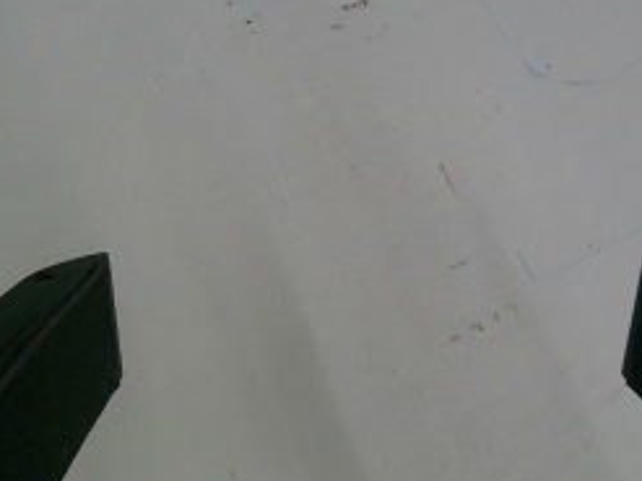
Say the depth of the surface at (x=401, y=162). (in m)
0.256 m, roughly.

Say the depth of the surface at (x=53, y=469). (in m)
Looks like 0.073 m.

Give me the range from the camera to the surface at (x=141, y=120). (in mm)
About 249 mm from the camera.

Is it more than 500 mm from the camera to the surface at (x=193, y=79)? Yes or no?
no

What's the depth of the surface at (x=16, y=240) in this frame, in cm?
Around 23.1 cm.

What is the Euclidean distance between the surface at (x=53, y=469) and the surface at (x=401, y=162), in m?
Somewhere around 0.207 m.

